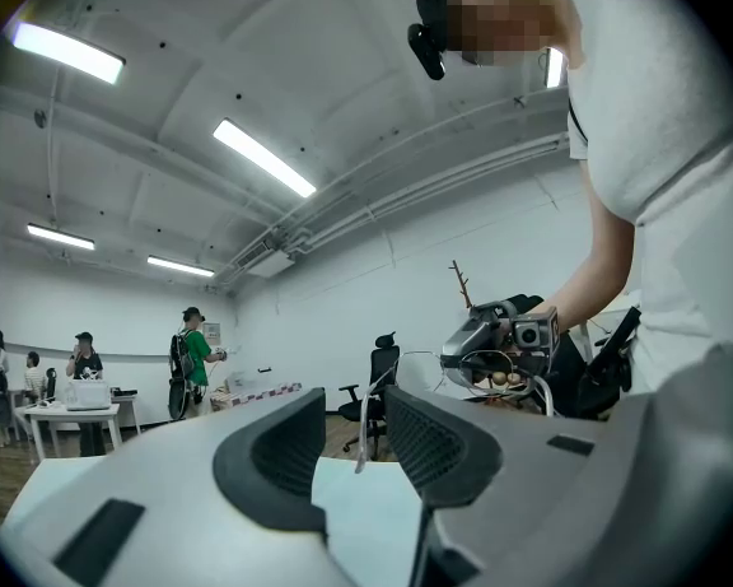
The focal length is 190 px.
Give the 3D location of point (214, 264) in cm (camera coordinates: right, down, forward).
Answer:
(-324.2, -64.3, 341.3)

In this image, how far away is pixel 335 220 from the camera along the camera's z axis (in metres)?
3.288

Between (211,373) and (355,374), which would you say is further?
(211,373)

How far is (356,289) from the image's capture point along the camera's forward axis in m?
3.136

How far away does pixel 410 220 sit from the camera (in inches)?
117.60

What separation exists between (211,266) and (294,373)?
9.572 feet

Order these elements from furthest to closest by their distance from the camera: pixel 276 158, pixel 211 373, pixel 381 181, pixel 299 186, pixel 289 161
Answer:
1. pixel 211 373
2. pixel 381 181
3. pixel 289 161
4. pixel 299 186
5. pixel 276 158

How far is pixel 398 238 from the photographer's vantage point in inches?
118.55

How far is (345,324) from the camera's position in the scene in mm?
3095

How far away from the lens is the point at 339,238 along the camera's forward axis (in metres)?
3.498

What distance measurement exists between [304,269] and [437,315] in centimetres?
258.8

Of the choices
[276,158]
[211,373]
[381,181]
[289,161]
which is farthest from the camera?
[211,373]

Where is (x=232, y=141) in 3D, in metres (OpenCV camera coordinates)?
(-1.145, -1.335, 1.194)

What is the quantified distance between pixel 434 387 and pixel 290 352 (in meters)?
2.604

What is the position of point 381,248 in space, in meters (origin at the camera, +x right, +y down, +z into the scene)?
(0.242, -0.730, 3.107)

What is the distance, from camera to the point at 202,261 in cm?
319.2

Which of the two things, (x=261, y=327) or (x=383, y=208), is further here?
(x=261, y=327)

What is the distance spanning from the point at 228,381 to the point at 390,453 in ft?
6.486

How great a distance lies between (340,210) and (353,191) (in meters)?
0.542

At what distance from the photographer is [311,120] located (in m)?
1.873

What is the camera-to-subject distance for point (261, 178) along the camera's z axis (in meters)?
2.379

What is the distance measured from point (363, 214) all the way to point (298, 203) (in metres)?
1.157
